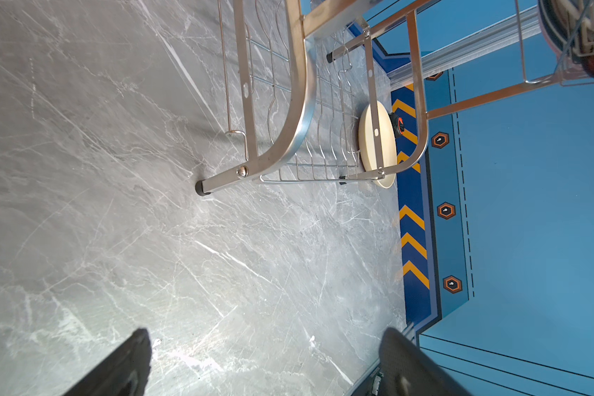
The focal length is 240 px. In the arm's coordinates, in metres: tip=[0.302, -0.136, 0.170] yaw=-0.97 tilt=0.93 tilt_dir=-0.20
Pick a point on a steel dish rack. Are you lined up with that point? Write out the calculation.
Steel dish rack: at (291, 154)
Spot straight below the gripper: (137, 288)
Offset right in the picture: about 0.054 m
Offset up in the picture: about 0.093 m
Picture right, in the arm's axes = (cos(yaw), sin(yaw)) = (cos(-0.97), sin(-0.97)) = (0.565, -0.825)
Picture up, in the arm's axes = (-sin(yaw), cos(yaw)) = (0.825, 0.565)
Move = offset right * picture right + offset up * picture up = 0.054 * (0.565, -0.825) + 0.093 * (0.825, 0.565) = (0.107, 0.008) m
Goal = tip + move = (0.302, -0.136) + (0.107, 0.008) = (0.409, -0.128) m
Length of the move = sqrt(0.107^2 + 0.008^2) = 0.107 m
Lined up (within 0.02 m)? 0.107 >= 0.02, so no
